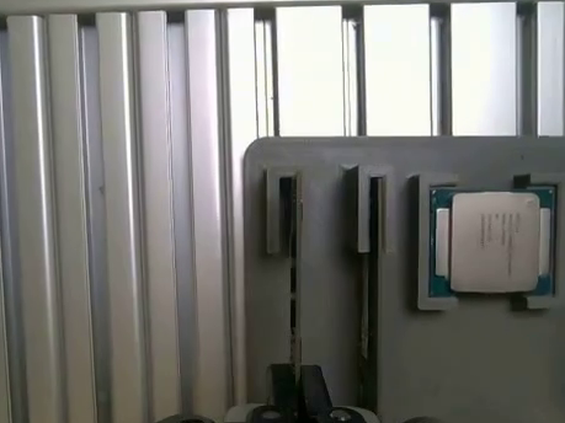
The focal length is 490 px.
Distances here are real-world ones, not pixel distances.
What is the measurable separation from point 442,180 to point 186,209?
113 mm

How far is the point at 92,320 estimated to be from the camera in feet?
0.71

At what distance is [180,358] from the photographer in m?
0.22

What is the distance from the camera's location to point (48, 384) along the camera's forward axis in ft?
0.70

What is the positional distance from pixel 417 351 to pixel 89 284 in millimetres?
153

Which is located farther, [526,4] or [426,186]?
[526,4]

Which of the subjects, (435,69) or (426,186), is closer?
(426,186)

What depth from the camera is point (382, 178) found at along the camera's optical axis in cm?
19.4

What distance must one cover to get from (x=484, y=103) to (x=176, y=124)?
14.1cm

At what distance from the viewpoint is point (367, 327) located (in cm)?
20.7

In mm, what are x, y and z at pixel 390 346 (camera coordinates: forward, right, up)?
(216, 48, -60)

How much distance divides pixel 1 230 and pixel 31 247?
0.02m

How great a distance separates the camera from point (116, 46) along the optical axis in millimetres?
221

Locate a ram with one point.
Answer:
(293, 266)

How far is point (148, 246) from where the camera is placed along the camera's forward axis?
0.22m

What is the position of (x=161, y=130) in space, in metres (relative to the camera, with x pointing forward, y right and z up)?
(0.222, -0.055, 0.037)

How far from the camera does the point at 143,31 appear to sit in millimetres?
222

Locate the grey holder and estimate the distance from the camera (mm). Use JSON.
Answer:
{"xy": [330, 314], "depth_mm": 215}
